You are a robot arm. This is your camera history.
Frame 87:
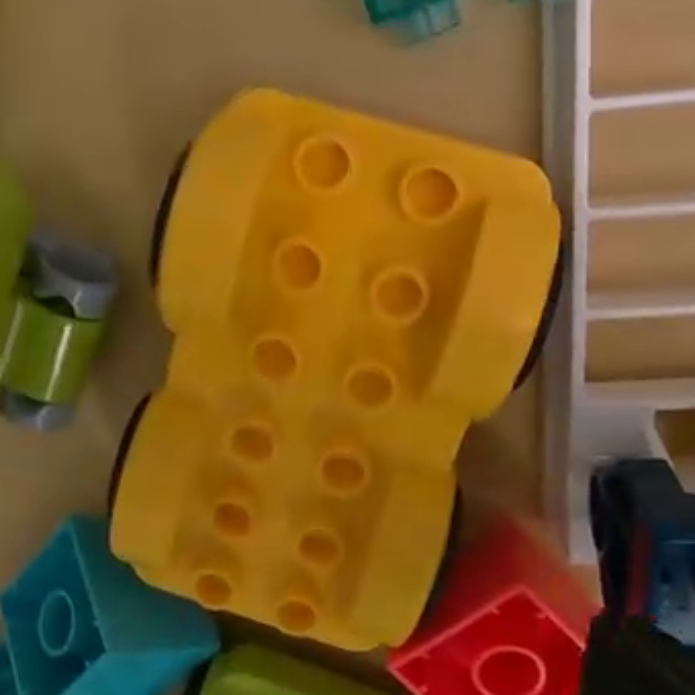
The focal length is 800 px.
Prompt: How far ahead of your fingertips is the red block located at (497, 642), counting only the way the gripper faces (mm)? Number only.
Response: 35

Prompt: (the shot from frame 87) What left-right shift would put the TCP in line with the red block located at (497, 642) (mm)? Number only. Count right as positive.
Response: +40

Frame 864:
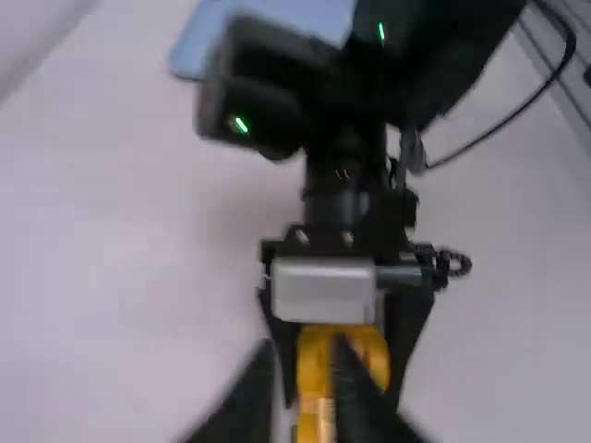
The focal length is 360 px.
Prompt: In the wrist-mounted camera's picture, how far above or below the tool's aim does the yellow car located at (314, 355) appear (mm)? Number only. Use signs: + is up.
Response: -94

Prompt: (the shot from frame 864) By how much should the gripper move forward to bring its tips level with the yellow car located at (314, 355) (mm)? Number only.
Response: 91

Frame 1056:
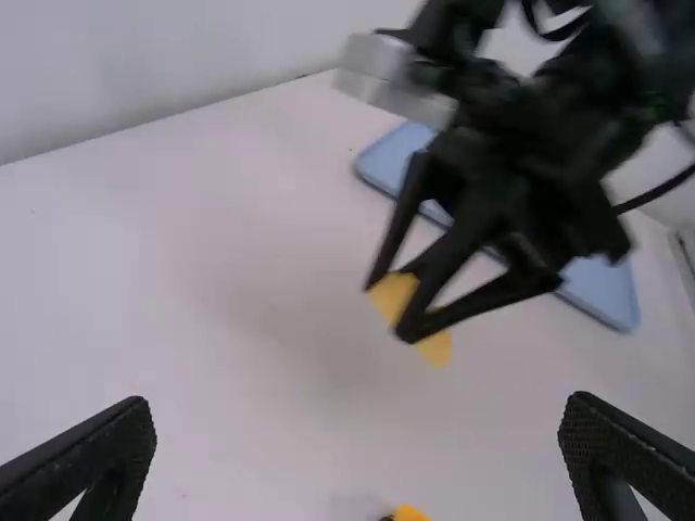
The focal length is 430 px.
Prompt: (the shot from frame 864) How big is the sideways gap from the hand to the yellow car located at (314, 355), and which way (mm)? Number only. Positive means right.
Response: +6

